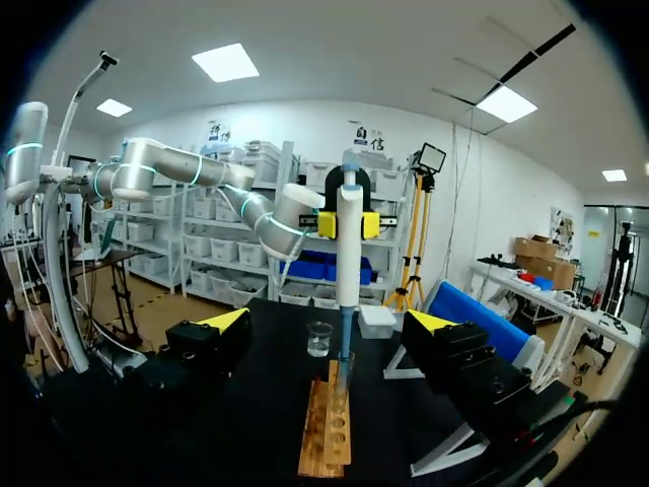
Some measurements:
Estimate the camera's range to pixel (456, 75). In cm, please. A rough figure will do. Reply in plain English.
The z-distance from the camera to pixel (456, 75) is 132 centimetres.
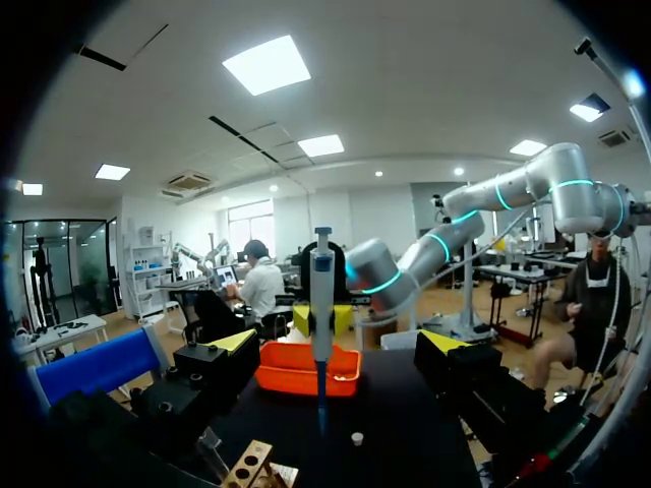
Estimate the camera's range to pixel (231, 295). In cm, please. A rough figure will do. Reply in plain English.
The z-distance from the camera to pixel (231, 295) is 181 centimetres.
